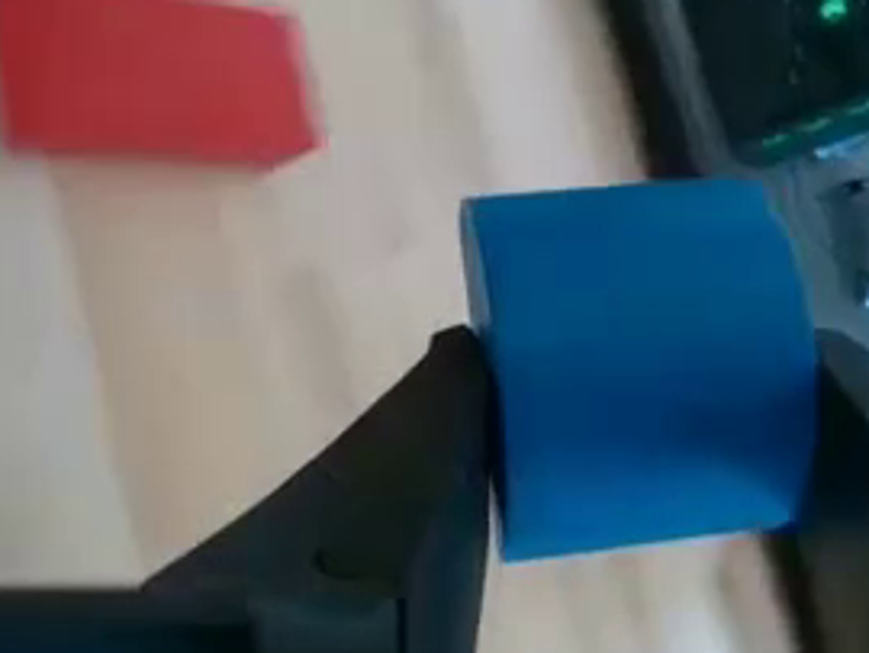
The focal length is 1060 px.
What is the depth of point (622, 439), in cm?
9.5
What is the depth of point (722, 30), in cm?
272.8
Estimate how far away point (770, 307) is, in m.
0.097
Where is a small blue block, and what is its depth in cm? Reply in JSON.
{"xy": [638, 297], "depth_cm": 9.7}
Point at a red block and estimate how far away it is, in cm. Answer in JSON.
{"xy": [136, 69], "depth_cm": 18.2}
